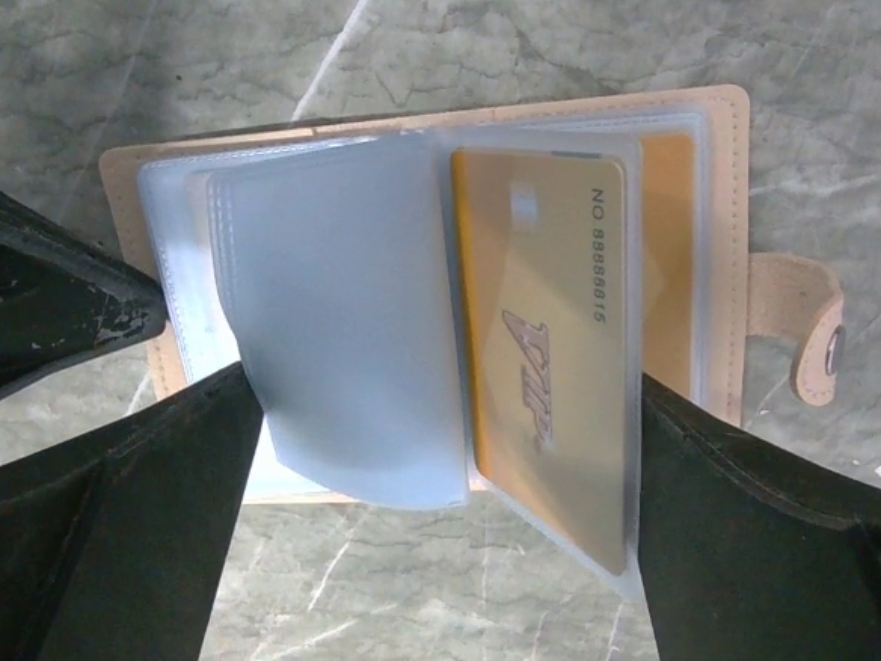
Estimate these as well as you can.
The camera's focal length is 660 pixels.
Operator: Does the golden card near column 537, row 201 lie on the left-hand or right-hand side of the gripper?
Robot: right
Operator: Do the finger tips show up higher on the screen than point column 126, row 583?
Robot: yes
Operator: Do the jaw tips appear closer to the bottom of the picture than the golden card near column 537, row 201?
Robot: yes
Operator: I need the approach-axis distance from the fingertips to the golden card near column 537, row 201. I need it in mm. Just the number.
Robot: 11
